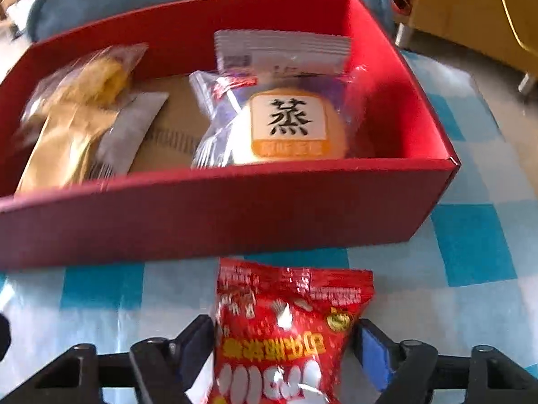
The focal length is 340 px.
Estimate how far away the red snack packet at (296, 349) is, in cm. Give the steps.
Real size ≈ 4.9 cm
Opposite edges: (216, 342), (341, 354)
Apparent size = sqrt((341 - 216)^2 + (354 - 342)^2) = 126 px
Distance from the camera = focal length * real size / apparent size = 340 * 4.9 / 126 = 13.2 cm
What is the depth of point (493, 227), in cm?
18.7
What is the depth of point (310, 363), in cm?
12.2
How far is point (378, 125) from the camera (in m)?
0.192
